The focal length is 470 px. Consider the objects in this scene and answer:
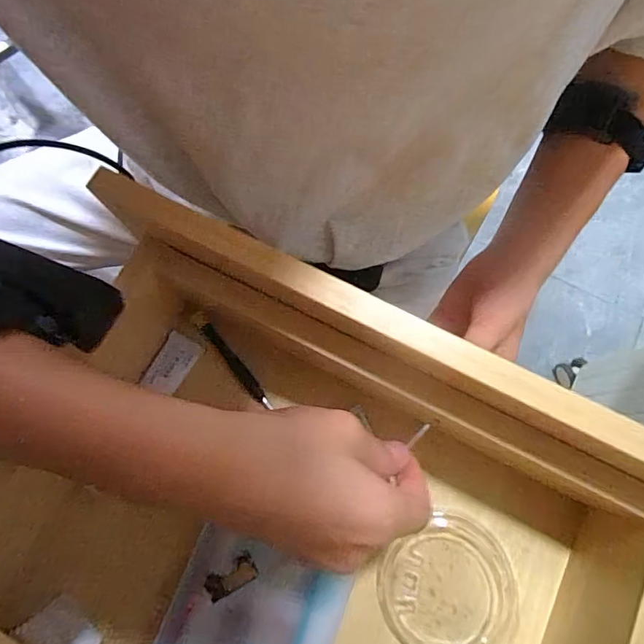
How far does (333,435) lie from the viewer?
229 mm

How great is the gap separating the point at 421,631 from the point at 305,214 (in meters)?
0.292

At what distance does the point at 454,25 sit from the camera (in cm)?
18.2

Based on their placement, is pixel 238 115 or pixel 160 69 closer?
pixel 160 69

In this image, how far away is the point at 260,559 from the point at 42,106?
1173mm

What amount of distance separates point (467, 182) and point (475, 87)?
9.7 cm

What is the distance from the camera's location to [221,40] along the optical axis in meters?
0.201

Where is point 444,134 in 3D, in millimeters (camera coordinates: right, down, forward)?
(74, -114, 275)

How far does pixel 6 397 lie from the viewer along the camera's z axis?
194 mm

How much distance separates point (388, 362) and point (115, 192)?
0.193m

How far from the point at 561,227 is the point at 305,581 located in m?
0.298

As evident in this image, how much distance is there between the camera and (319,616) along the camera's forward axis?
0.320 m

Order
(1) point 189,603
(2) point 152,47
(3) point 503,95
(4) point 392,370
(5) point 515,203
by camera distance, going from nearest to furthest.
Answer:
(2) point 152,47 < (3) point 503,95 < (4) point 392,370 < (1) point 189,603 < (5) point 515,203

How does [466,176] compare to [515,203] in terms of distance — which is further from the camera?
[515,203]

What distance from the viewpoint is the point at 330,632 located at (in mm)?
319

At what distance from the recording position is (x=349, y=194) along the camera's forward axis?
34.2cm

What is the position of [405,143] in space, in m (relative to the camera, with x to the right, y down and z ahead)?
(0.052, -0.112, 0.284)

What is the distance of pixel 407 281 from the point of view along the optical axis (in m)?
0.451

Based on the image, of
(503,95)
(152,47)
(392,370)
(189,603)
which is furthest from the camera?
(189,603)

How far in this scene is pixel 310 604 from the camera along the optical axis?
12.63 inches

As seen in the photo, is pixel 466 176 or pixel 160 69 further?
pixel 466 176

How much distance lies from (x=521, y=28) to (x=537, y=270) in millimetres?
187

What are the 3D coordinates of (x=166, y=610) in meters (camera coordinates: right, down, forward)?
(-0.099, 0.181, 0.321)
